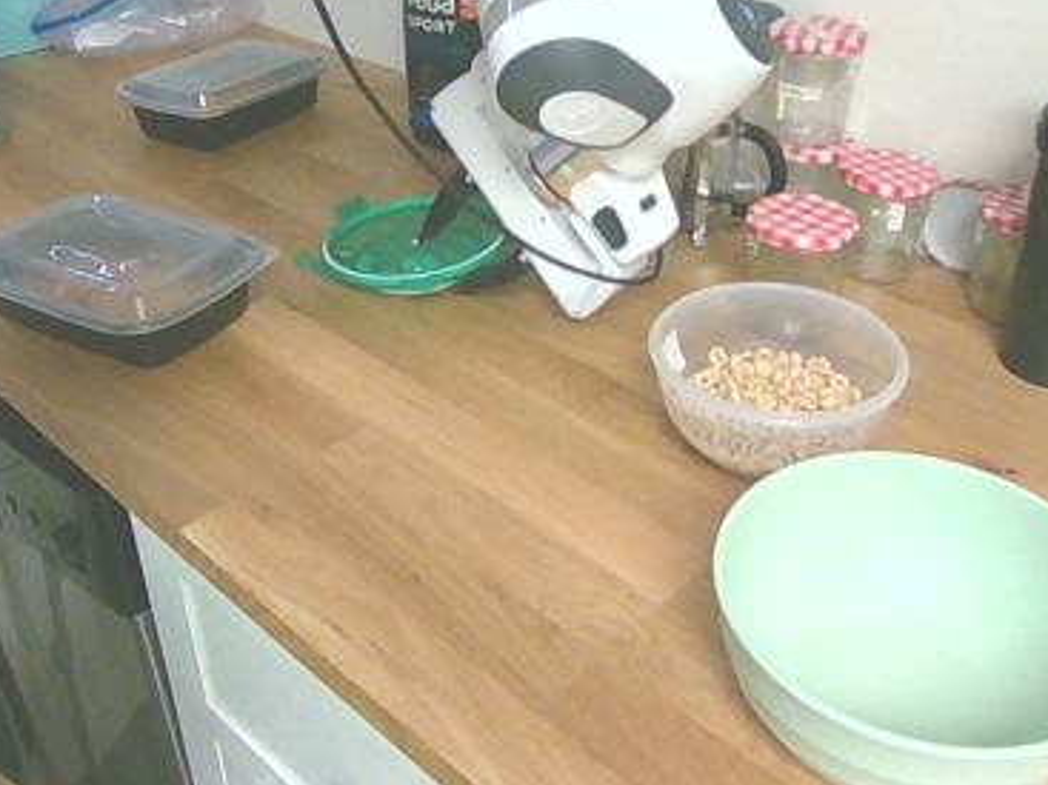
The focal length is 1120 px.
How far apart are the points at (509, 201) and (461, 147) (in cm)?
5.6
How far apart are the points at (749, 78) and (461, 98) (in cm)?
23.0
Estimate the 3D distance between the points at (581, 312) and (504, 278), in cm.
7.8
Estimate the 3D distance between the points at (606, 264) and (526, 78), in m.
0.186
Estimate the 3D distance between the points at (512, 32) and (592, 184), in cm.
14.3
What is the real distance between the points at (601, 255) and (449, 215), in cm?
15.2
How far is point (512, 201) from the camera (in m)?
0.824
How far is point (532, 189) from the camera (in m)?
0.813
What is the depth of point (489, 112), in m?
0.809
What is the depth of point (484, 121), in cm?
81.3
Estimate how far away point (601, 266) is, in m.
0.796
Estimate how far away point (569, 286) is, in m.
0.823
